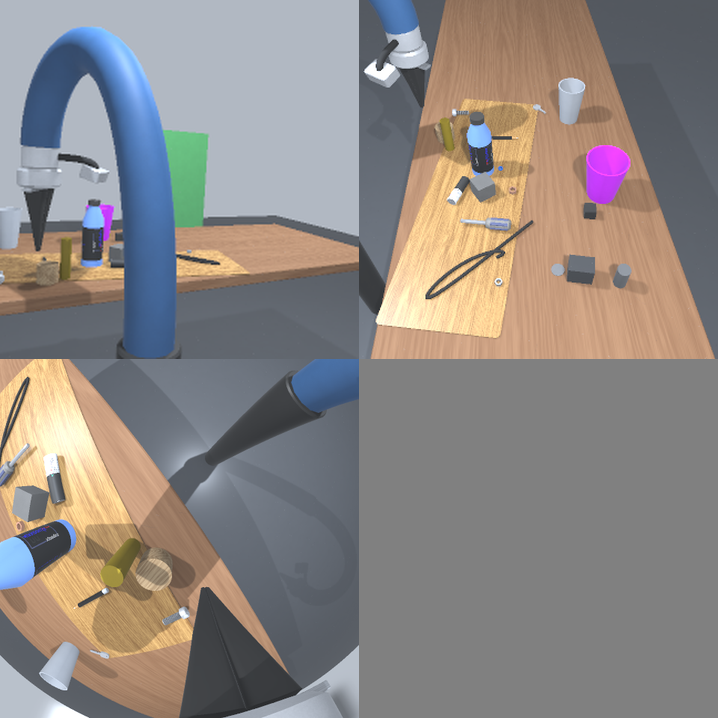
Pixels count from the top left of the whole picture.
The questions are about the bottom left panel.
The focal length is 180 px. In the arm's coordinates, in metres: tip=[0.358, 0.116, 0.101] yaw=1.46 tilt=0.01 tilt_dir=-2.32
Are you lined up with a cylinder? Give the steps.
Cylinder: pixel (155, 569)
Spot straight below the gripper: (195, 556)
Error right in the picture: about -0.052 m
Error up in the picture: about 0.003 m
Picture right, in the arm's axes = (cos(yaw), sin(yaw)) = (cos(1.46), sin(1.46)) = (0.111, 0.994)
Picture up, in the arm's axes = (-sin(yaw), cos(yaw)) = (-0.994, 0.111)
Move = error right * picture right + error up * picture up = -0.052 * (0.111, 0.994) + 0.003 * (-0.994, 0.111) = (-0.009, -0.051) m
Goal = tip + move = (0.358, 0.116) + (-0.009, -0.051) = (0.349, 0.065) m
Distance to move = sqrt((-0.009)^2 + (-0.051)^2) = 0.052 m
Lined up (within 0.02 m)? 0.052 >= 0.02, so no
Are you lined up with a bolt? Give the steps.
Bolt: pixel (176, 616)
Spot straight below the gripper: (195, 556)
Error right in the picture: about -0.028 m
Error up in the picture: about -0.092 m
Picture right, in the arm's axes = (cos(yaw), sin(yaw)) = (cos(1.46), sin(1.46)) = (0.111, 0.994)
Picture up, in the arm's axes = (-sin(yaw), cos(yaw)) = (-0.994, 0.111)
Move = error right * picture right + error up * picture up = -0.028 * (0.111, 0.994) + (-0.092) * (-0.994, 0.111) = (0.088, -0.038) m
Goal = tip + move = (0.358, 0.116) + (0.088, -0.038) = (0.446, 0.078) m
Distance to move = sqrt(0.088^2 + (-0.038)^2) = 0.096 m
Lined up (within 0.02 m)? 0.096 >= 0.02, so no
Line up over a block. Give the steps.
Block: pixel (30, 503)
Spot straight below the gripper: (195, 556)
Error right in the picture: about -0.219 m
Error up in the picture: about 0.096 m
Picture right, in the arm's axes = (cos(yaw), sin(yaw)) = (cos(1.46), sin(1.46)) = (0.111, 0.994)
Picture up, in the arm's axes = (-sin(yaw), cos(yaw)) = (-0.994, 0.111)
Move = error right * picture right + error up * picture up = -0.219 * (0.111, 0.994) + 0.096 * (-0.994, 0.111) = (-0.120, -0.207) m
Goal = tip + move = (0.358, 0.116) + (-0.120, -0.207) = (0.238, -0.091) m
Distance to move = sqrt((-0.120)^2 + (-0.207)^2) = 0.239 m
Lined up already (within 0.02 m)? 0.239 >= 0.02, so no
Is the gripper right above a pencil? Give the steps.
Pencil: pixel (92, 598)
Spot straight below the gripper: (195, 556)
Error right in the picture: about -0.165 m
Error up in the picture: about -0.066 m
Picture right, in the arm's axes = (cos(yaw), sin(yaw)) = (cos(1.46), sin(1.46)) = (0.111, 0.994)
Picture up, in the arm's axes = (-sin(yaw), cos(yaw)) = (-0.994, 0.111)
Move = error right * picture right + error up * picture up = -0.165 * (0.111, 0.994) + (-0.066) * (-0.994, 0.111) = (0.047, -0.171) m
Goal = tip + move = (0.358, 0.116) + (0.047, -0.171) = (0.405, -0.055) m
Distance to move = sqrt(0.047^2 + (-0.171)^2) = 0.177 m
Lined up (within 0.02 m)? 0.177 >= 0.02, so no
